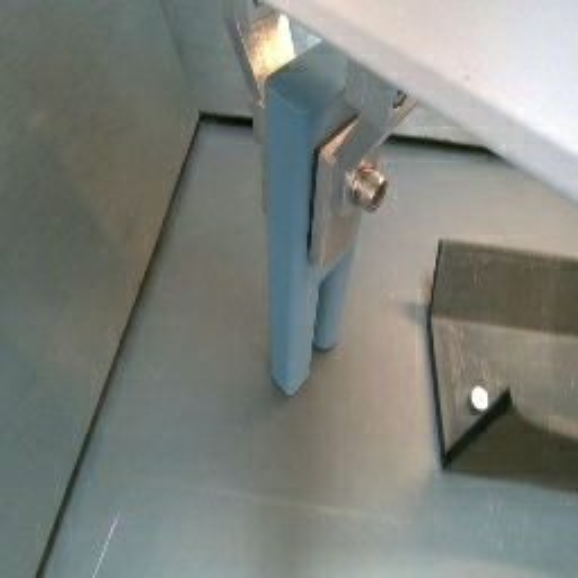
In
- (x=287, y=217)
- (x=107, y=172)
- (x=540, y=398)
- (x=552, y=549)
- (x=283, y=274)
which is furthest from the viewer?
(x=107, y=172)

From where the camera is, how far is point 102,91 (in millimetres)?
264

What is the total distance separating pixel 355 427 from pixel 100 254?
0.616 feet

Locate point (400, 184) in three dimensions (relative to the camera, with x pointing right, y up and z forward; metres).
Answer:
(0.106, 0.072, 0.316)

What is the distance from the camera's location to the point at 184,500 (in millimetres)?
198

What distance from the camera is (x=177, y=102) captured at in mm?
326

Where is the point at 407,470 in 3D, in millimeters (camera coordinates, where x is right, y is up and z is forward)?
(74, -79, 206)

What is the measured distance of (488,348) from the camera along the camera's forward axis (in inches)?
9.26

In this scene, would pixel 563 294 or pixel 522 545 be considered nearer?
pixel 522 545

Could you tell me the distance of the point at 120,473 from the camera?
204 mm

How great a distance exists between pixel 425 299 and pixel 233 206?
163 mm

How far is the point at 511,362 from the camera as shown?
231 mm

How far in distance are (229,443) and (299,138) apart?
14.8 centimetres

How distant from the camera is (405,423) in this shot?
0.219m

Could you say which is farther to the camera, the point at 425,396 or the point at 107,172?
the point at 107,172

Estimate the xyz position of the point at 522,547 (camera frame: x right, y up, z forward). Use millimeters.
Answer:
(130, -104, 190)

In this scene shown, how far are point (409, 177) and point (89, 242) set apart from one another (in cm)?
26.5

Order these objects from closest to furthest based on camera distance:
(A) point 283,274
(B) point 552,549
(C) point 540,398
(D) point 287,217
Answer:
(D) point 287,217, (A) point 283,274, (B) point 552,549, (C) point 540,398

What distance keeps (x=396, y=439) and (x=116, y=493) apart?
0.543 ft

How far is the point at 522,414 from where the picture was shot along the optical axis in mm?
150

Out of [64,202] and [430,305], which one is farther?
[430,305]

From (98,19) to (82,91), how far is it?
0.189 ft

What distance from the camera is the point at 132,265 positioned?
0.254m
